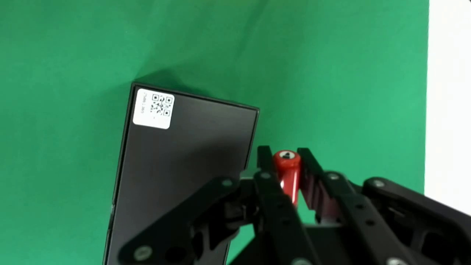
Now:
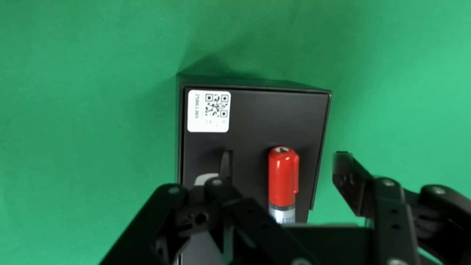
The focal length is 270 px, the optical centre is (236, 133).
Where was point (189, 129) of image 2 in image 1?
[134, 122]
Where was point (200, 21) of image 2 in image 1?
[160, 39]
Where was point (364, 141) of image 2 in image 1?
hidden
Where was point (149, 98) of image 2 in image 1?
[104, 97]
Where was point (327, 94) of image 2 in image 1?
[256, 110]
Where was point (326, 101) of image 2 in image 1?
[254, 116]
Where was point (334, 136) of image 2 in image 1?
hidden
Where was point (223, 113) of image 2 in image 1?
[166, 112]
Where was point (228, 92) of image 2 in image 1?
[172, 96]
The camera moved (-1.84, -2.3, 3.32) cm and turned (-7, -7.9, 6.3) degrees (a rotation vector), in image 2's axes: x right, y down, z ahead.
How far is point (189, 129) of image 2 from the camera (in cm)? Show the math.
Same point in image 1: (134, 122)
Lens distortion: small
Without the rotation = (134, 122) rotated by (7, 7.9, -6.3) degrees = (172, 99)
Shift in y = 99 - 129 = -30 px
Pixels from centre = 99 - 133 = -34 px
Depth = (focal length * move down - pixels from centre * move ahead) / shift = (270 * (-2.3) - (-34) * 3.32) / (-30) = (-621 - (-112.88)) / (-30) = -508.12 / (-30) = 16.9 cm
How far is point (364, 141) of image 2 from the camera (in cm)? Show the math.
Same point in image 1: hidden, so can't triangulate
Depth: about 29.8 cm
